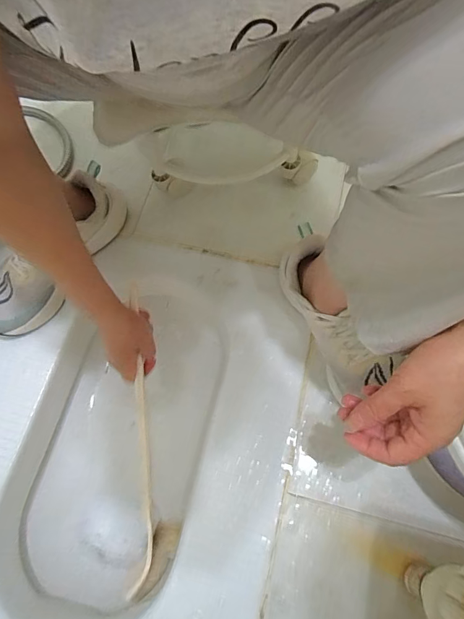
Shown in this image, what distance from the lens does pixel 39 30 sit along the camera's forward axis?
170 mm

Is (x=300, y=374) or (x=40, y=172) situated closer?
(x=40, y=172)

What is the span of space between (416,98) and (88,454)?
621 mm

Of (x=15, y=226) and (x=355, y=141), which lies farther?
(x=15, y=226)

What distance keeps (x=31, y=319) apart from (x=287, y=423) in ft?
1.220

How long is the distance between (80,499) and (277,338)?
0.394 meters

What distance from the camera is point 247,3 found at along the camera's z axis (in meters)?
0.153

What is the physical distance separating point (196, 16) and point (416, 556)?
526 mm

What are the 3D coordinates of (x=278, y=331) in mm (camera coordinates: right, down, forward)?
(64, 30, 549)

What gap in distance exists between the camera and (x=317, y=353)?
530 mm

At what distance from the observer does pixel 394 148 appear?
190mm

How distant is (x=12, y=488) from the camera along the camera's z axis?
50.6cm

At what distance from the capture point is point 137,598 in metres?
0.492

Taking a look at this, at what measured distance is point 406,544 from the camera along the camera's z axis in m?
0.444

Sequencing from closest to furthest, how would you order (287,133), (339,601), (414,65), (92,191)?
(414,65) < (287,133) < (339,601) < (92,191)

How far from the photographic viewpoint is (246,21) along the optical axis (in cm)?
15.6

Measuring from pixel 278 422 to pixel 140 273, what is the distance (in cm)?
30.2

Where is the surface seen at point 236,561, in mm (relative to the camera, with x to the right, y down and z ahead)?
(5, 287, 450)

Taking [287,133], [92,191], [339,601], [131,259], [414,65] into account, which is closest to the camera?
[414,65]

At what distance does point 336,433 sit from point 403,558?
14.6 cm

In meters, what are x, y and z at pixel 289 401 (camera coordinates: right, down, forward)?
(0.075, 0.120, 0.518)

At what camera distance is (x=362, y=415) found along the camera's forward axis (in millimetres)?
310

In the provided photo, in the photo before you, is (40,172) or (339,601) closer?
(40,172)
